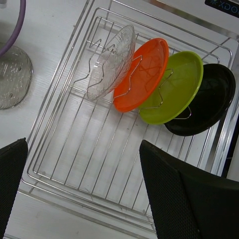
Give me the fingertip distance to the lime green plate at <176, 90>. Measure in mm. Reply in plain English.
The lime green plate at <176, 90> is located 264 mm from the end effector's fingertips.
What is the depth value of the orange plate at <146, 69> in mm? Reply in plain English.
The orange plate at <146, 69> is at a depth of 355 mm.
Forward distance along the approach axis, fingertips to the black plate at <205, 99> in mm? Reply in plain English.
To be level with the black plate at <205, 99>, the gripper must still advance 169 mm.
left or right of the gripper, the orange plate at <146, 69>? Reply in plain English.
Relative to my fingers, the orange plate at <146, 69> is on my right.
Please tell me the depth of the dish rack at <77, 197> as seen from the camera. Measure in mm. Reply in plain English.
The dish rack at <77, 197> appears at a camera distance of 419 mm.
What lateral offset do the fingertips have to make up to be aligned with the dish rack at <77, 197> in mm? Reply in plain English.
Measured sideways from the fingers, the position of the dish rack at <77, 197> is 24 mm left.
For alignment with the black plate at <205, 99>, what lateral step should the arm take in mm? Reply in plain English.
To line the gripper up with the black plate at <205, 99>, it needs to move 209 mm right.
